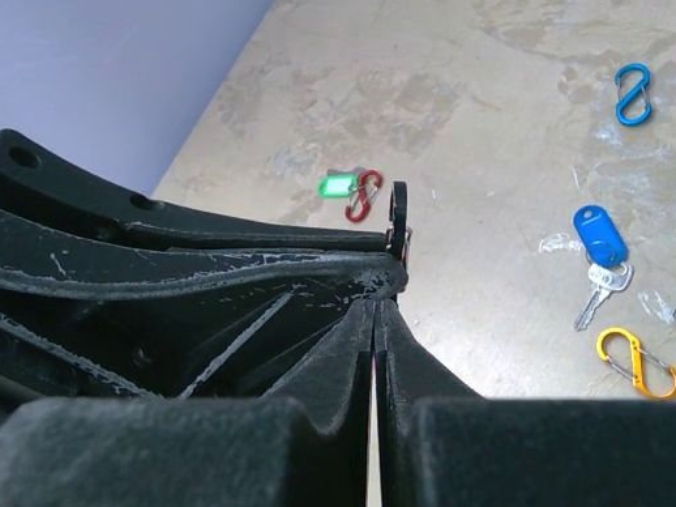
1. To make space for a caption beside the red hook at x=364, y=195, away from the blue tag at x=597, y=229, should the image be padded on the left or right edge?
left
2. Suppose both were swapped for identical balls at the same spots. Which ball would appear tinier, the green tag at x=338, y=186 or the blue tag at x=597, y=229?
the green tag
3. Which way, right or left in the camera view, would the red hook at x=364, y=195 need to slide to close the horizontal gap with the blue hook at x=640, y=90?
right
4. Suppose the green tag at x=338, y=186 is to be moved into the blue hook at x=640, y=90's column of the photo. Is the needed shift toward the left?
no
5. If this photo were printed on thin paper and viewed from the printed side, on which side would the blue tag at x=597, y=229 be: left or right?
right
